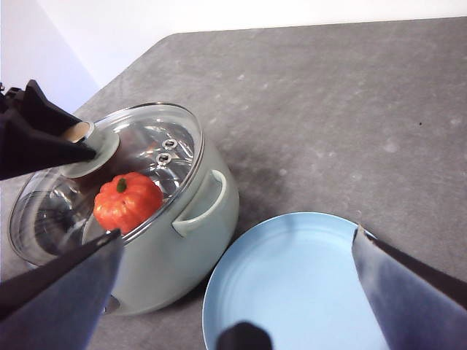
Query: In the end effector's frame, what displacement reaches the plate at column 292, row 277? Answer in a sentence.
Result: I'd say 0.058m right, 0.164m down and 0.180m forward.
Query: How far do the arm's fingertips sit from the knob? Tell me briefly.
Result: 0.276m in a straight line.
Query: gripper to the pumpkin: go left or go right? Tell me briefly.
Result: Left for the pumpkin.
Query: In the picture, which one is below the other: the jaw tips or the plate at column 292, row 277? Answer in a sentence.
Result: The plate at column 292, row 277 appears below the jaw tips in the picture.
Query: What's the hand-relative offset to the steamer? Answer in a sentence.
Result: 0.056m left, 0.118m down and 0.166m forward to get there.
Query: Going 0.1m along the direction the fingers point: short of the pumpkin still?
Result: yes
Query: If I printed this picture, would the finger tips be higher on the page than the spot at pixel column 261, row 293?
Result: Yes.
